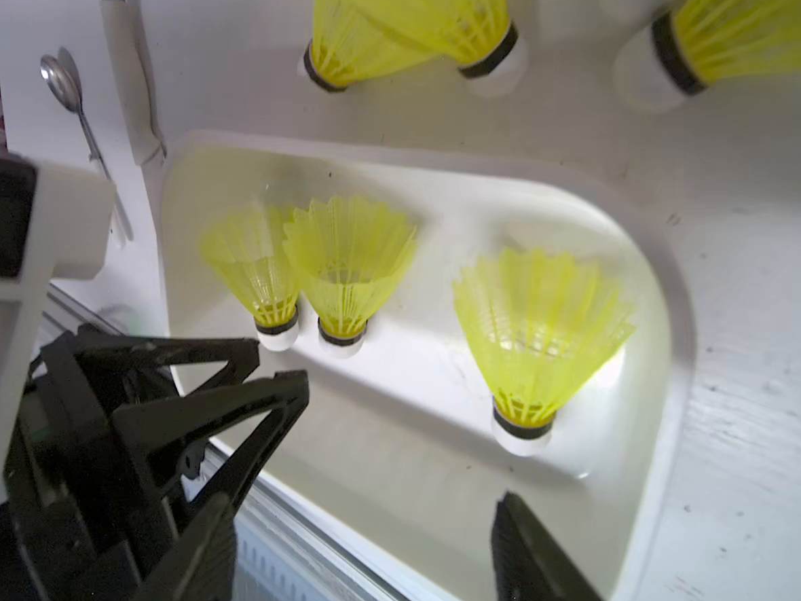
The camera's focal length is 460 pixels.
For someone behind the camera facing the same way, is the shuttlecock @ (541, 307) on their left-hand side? No
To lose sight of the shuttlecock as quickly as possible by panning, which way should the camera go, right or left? Left
